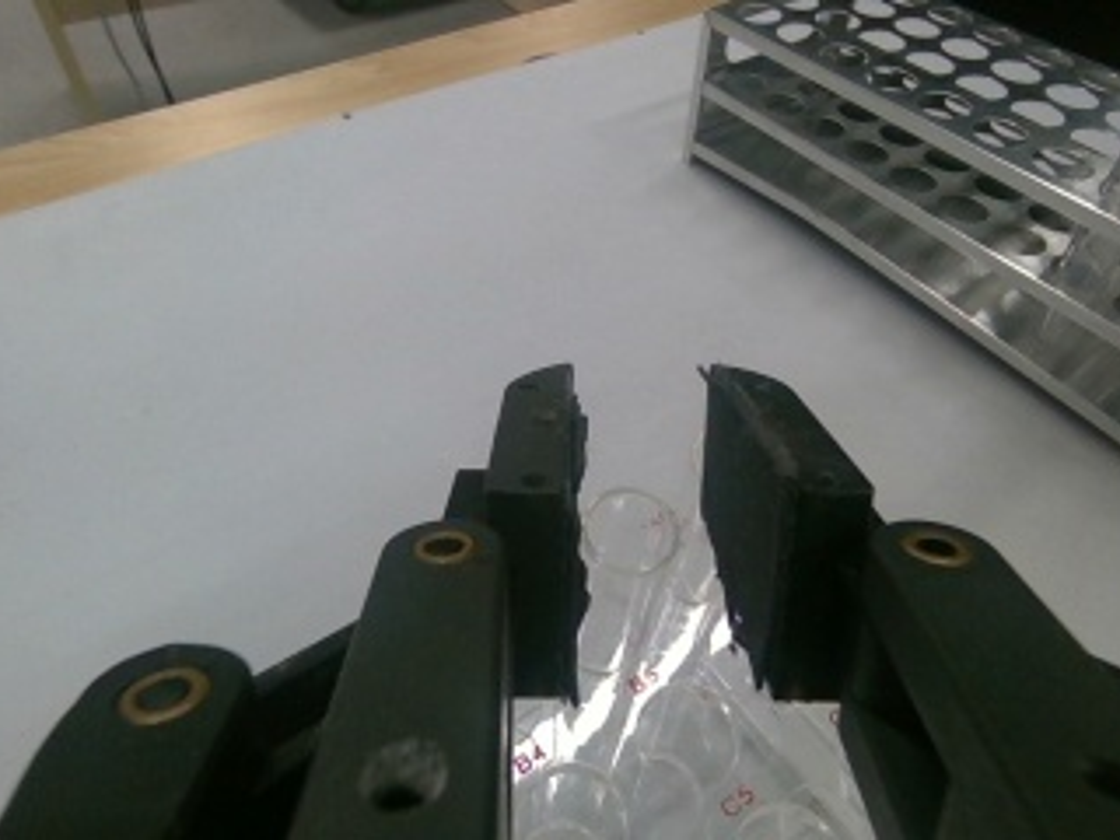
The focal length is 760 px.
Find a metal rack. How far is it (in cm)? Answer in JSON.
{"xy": [901, 117], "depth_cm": 27.4}
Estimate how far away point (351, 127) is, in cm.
38.9
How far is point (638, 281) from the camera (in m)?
0.317
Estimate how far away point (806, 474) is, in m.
0.078
